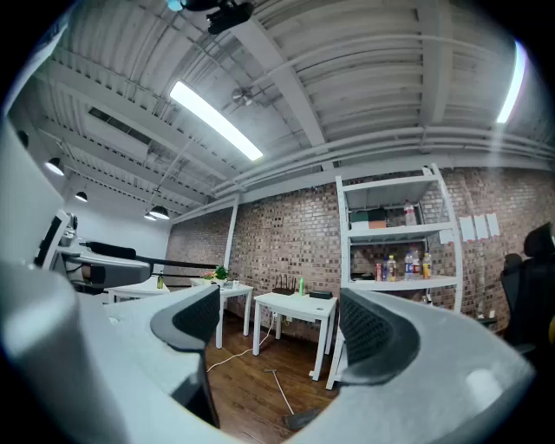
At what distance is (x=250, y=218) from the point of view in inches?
102.04

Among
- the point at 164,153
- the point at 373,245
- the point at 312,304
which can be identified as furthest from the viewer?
the point at 164,153

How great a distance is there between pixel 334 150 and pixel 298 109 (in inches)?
31.33

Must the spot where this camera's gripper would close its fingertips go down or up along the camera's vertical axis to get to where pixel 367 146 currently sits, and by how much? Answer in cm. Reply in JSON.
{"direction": "up", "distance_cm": 100.6}

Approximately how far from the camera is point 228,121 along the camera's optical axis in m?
1.053

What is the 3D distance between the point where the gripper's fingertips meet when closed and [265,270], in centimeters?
209.0

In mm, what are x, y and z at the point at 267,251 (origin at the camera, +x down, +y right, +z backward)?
(472, -199, -2143)

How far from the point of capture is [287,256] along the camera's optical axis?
1.928 meters

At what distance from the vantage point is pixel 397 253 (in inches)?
46.48

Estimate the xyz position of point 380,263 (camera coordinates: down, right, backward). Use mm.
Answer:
(467, 1158, -1263)

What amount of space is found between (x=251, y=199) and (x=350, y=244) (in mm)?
2062

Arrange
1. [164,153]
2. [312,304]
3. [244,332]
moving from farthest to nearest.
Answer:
[164,153], [244,332], [312,304]

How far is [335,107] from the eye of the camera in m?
1.262

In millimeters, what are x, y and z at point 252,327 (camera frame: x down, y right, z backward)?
(1740, -444, -1823)

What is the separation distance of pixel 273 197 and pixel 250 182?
0.528 meters

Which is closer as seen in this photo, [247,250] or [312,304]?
[312,304]

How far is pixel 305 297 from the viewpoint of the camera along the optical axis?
4.658 ft

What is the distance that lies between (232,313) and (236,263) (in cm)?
98.7

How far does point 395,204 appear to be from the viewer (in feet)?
4.203

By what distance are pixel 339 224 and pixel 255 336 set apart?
1718mm

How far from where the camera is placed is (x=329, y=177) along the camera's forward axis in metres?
1.910

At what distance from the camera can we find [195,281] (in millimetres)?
1614

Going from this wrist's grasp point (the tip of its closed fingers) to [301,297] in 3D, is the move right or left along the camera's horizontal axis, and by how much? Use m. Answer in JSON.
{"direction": "right", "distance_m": 0.268}

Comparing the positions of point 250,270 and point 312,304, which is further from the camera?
point 250,270

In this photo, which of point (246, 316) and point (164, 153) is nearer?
point (246, 316)

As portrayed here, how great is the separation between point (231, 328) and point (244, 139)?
2645mm

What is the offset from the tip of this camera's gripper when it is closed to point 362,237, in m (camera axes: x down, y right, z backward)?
(0.070, 0.712, -0.896)
